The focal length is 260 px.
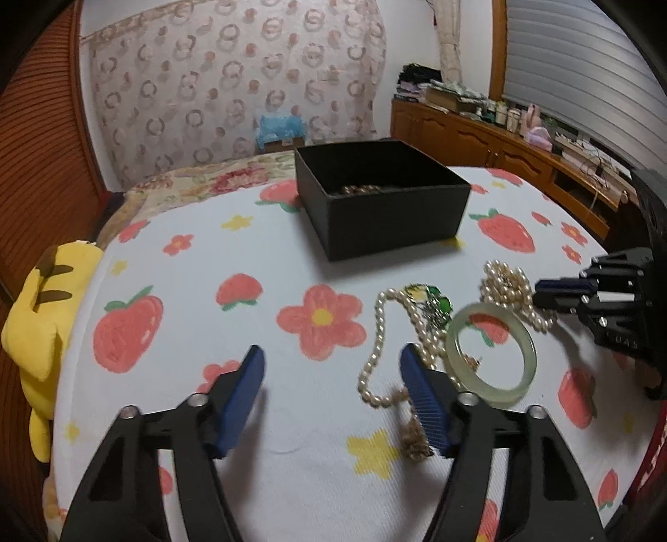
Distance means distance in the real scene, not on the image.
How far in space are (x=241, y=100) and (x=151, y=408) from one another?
2.04m

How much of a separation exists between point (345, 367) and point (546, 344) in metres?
0.15

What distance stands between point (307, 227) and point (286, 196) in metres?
0.07

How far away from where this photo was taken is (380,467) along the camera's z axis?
100 mm

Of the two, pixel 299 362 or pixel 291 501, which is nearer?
pixel 291 501

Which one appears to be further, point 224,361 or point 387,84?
point 387,84

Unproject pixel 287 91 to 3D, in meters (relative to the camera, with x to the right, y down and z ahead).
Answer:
(-0.344, -1.459, 1.522)

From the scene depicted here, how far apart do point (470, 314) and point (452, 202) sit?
0.303 feet

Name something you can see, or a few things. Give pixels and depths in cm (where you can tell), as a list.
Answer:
- yellow plush toy (38, 317)
- black box (396, 225): 18.9 cm
- thin pearl necklace (380, 331)
- chunky pearl necklace (505, 284)
- green pendant (442, 300): 17.0 cm
- pale green bangle (492, 394)

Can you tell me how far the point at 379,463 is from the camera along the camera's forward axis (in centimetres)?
10.1

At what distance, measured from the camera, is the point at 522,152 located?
36.81 inches

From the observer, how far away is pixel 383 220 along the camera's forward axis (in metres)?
0.18

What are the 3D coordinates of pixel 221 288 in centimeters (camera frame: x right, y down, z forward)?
(-8.5, 0.3, 18.2)

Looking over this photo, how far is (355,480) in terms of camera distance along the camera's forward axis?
0.315 ft

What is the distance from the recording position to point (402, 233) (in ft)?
0.65

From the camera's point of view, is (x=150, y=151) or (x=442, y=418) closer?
(x=442, y=418)

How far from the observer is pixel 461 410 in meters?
0.07

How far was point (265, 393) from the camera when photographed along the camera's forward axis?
12.8 centimetres
